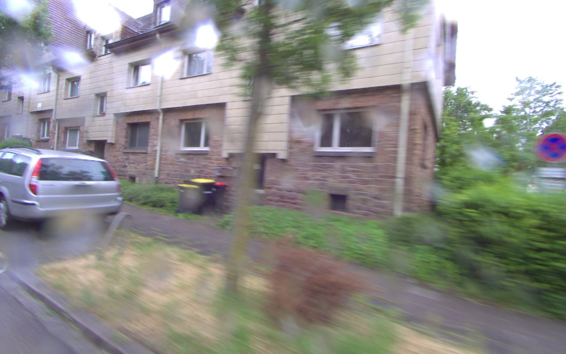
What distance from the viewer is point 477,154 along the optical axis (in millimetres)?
12175

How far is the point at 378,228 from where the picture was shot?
6736 mm

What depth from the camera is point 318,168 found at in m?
8.47

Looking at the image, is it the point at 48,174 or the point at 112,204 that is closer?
the point at 48,174

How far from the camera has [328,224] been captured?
6.69 m

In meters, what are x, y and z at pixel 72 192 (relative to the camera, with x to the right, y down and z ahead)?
(-3.84, 0.14, 5.28)

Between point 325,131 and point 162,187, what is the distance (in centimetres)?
649

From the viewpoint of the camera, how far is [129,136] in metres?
13.6

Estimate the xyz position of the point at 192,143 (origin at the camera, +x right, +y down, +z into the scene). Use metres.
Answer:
(-4.17, -1.83, 13.28)

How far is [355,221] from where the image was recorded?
732cm

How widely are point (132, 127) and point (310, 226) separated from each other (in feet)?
35.9

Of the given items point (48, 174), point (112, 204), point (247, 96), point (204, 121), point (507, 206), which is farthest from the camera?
point (204, 121)

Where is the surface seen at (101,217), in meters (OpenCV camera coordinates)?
(-3.56, 0.60, 5.65)

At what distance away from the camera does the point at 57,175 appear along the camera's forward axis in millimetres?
5108

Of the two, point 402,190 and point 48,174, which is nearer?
point 48,174

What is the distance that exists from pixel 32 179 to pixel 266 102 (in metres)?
4.61

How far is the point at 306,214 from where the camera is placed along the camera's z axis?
7.46 m

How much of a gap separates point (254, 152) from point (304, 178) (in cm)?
565

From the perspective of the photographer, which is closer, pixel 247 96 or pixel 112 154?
pixel 247 96

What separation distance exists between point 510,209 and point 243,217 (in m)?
4.19

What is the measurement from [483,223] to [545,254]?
3.03ft

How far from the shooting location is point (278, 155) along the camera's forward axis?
8.98 m

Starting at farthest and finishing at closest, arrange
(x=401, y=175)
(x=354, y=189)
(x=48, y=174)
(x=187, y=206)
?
(x=187, y=206), (x=354, y=189), (x=401, y=175), (x=48, y=174)
